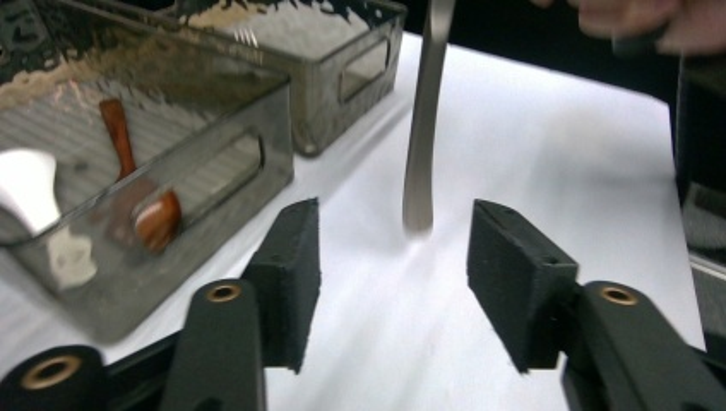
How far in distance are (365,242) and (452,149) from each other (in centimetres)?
12.7

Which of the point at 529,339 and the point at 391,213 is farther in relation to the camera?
the point at 391,213

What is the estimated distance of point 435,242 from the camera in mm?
236

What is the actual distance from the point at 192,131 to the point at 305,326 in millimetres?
261

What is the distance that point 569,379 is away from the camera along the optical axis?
0.223 ft

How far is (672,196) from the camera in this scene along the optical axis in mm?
290

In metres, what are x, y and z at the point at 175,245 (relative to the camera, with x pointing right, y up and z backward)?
(-0.092, -0.020, -0.181)

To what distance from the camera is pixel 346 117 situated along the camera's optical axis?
30.5cm

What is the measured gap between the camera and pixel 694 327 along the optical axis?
207 millimetres

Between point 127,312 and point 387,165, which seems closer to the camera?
point 127,312

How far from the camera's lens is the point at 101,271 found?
148 mm

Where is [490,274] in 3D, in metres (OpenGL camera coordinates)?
(0.030, -0.017, -0.088)

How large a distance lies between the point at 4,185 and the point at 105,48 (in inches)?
5.21

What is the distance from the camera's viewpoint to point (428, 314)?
20.0cm

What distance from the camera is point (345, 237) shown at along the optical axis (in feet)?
0.763

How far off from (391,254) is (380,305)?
1.41 inches
